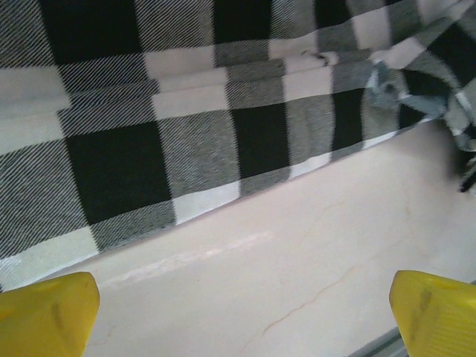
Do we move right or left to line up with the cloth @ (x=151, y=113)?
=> left
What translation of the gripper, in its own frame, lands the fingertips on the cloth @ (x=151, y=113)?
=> 1.7 inches to the left, 1.6 inches up and 2.6 inches forward.
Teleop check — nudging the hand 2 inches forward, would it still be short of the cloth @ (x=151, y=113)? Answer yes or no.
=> Yes.
